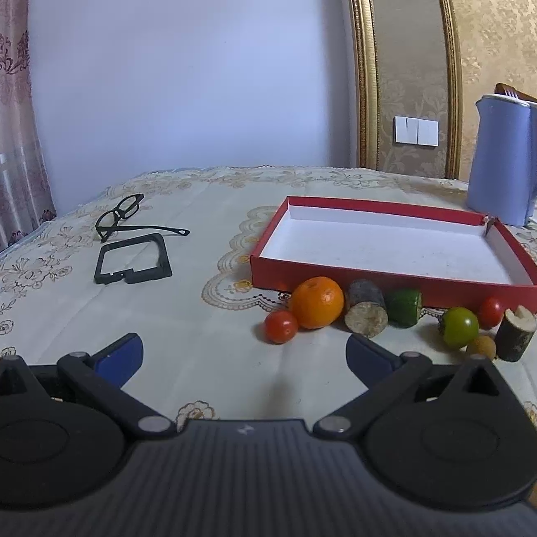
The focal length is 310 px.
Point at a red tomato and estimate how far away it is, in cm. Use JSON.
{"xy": [282, 325], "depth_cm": 22.4}
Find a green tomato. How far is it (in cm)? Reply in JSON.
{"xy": [459, 325], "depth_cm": 19.0}
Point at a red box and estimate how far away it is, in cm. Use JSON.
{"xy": [433, 250], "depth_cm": 33.4}
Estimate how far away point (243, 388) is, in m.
0.19
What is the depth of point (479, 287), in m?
0.21
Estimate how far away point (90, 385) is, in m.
0.07
